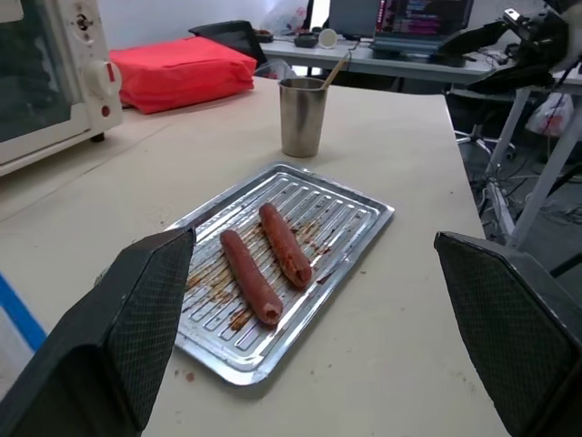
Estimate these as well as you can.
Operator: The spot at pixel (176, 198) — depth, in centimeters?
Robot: Around 36 centimeters.
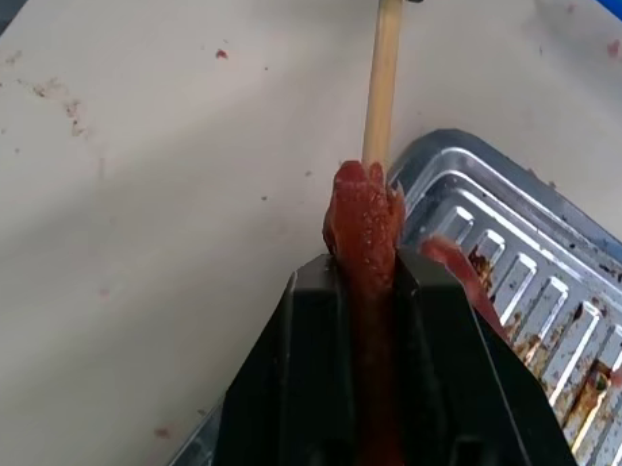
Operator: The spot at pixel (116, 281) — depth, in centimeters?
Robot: Around 17 centimeters.
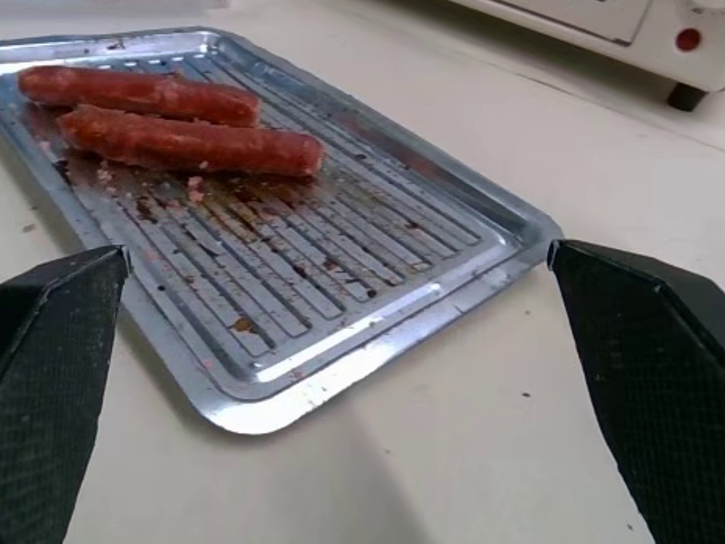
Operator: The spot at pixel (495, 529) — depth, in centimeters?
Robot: Around 14 centimeters.
